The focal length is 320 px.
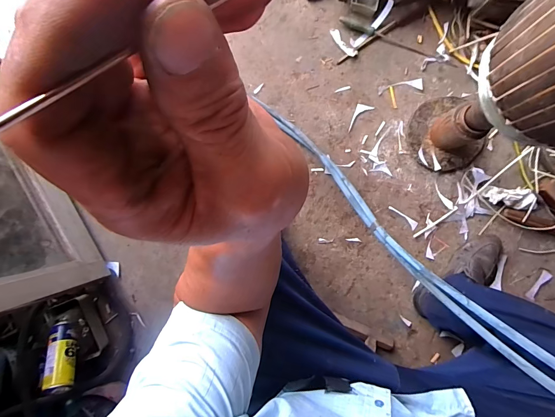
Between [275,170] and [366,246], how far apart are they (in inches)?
32.77

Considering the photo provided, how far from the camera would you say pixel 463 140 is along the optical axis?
0.76 m

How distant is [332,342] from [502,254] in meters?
0.67

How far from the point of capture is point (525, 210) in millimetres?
836

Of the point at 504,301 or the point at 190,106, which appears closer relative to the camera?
the point at 190,106

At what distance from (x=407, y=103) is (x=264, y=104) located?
0.40m

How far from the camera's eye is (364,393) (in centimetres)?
39.9

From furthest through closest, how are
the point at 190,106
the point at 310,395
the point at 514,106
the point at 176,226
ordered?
the point at 514,106, the point at 310,395, the point at 176,226, the point at 190,106

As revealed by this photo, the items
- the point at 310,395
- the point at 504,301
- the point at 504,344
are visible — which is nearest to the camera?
the point at 310,395

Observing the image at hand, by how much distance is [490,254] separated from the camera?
82.4cm

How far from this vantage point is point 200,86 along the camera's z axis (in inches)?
3.17

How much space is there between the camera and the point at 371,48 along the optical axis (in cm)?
88.3

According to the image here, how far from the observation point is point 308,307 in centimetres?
44.6

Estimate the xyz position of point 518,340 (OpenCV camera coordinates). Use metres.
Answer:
(0.367, 0.200, 0.485)

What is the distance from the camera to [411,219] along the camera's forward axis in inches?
34.62

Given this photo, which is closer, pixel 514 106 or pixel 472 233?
pixel 514 106

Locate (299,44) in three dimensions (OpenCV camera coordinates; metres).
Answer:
(0.063, -0.457, 0.889)

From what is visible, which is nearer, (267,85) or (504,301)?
(504,301)

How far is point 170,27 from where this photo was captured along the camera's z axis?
2.71 inches

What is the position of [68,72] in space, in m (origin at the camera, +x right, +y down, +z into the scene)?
(-0.044, -0.029, 0.067)

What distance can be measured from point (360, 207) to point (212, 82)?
75.1cm

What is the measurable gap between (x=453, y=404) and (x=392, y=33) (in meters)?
0.88

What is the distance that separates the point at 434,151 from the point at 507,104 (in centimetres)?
41.7
